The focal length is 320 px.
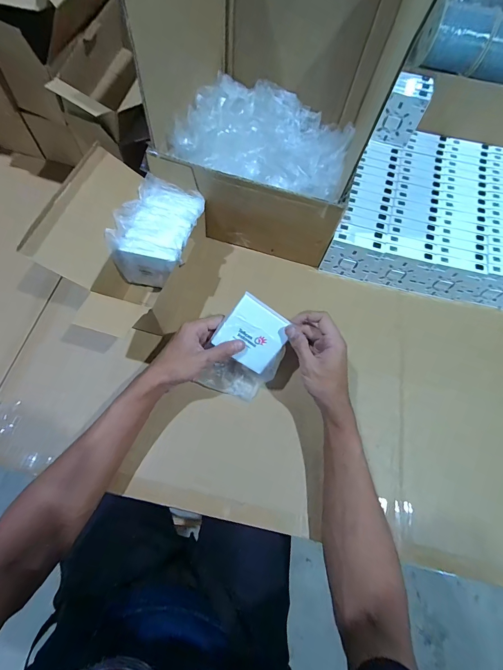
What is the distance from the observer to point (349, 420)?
1.319 feet

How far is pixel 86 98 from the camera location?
0.461 meters

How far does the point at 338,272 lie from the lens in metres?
0.585

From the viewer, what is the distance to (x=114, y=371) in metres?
0.488

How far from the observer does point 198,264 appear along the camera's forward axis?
1.879ft

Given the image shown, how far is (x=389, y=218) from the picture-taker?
1.791 feet

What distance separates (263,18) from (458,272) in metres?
0.537

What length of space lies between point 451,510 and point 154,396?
50.4 cm

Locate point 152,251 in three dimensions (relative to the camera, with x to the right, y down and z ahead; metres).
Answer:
(-0.146, -0.123, 0.464)

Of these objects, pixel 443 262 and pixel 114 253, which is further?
pixel 443 262

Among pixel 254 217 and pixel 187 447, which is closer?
pixel 187 447

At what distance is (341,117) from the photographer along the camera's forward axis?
0.621m

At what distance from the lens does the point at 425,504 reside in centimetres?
54.8

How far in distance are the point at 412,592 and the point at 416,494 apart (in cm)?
79.3

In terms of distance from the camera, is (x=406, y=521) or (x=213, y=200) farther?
(x=213, y=200)

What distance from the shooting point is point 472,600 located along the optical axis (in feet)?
3.446

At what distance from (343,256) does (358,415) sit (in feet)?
0.878

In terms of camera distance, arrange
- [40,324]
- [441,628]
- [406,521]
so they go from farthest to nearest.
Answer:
[441,628] > [40,324] > [406,521]

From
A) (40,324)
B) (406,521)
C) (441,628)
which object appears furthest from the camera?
(441,628)

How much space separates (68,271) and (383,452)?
535 millimetres

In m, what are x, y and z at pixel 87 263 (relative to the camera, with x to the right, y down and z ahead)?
(-0.254, -0.111, 0.489)

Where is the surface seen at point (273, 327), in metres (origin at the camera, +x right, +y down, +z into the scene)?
(0.030, -0.011, 0.430)

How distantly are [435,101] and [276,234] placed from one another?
0.415m
